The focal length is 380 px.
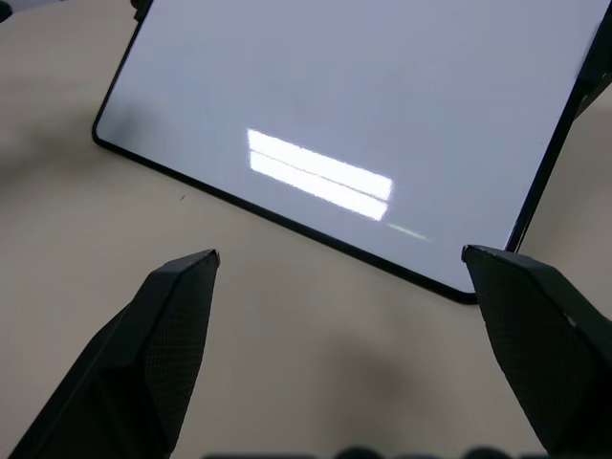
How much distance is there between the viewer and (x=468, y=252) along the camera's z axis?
0.106m

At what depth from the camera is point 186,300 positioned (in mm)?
79

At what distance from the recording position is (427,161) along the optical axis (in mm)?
188

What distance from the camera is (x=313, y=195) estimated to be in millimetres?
205

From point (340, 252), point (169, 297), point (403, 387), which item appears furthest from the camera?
point (340, 252)

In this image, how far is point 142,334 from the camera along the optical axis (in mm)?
62

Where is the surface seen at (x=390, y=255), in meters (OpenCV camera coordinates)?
(0.045, 0.013, 0.188)

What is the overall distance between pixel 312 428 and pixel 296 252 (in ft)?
0.290

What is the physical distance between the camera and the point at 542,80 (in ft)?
0.582

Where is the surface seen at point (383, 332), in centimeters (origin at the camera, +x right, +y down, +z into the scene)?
(3.7, 4.6, 16.7)

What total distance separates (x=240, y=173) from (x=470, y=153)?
0.124 metres

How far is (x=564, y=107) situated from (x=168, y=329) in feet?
0.641

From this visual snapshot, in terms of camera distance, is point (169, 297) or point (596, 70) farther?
point (596, 70)

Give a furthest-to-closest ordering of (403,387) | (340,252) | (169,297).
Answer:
(340,252), (403,387), (169,297)

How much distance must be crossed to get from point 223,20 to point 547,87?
194mm

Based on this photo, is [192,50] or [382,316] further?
[192,50]

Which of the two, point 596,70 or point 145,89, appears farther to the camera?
point 145,89

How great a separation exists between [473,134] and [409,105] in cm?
3.5

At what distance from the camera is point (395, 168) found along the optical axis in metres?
0.193

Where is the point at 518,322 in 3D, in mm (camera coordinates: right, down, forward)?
(46, 20, 79)

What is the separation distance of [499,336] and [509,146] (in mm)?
123

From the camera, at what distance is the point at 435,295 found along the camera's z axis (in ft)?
0.591

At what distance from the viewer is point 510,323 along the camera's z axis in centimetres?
8.2
